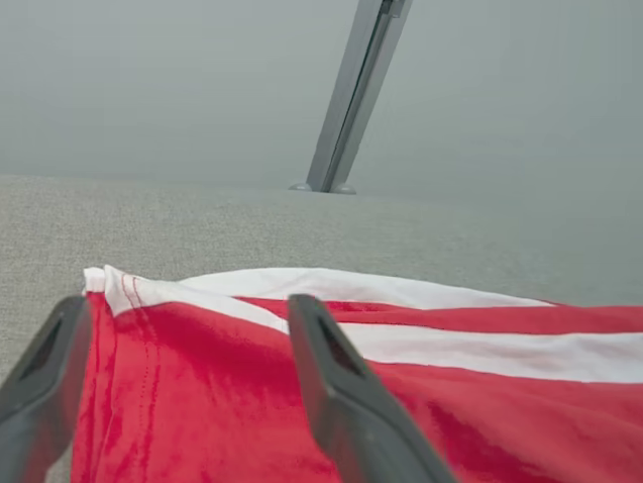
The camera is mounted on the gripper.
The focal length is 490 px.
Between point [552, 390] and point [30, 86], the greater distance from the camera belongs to point [30, 86].
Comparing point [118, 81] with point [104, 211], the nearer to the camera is point [104, 211].
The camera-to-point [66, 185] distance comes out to 328 mm.
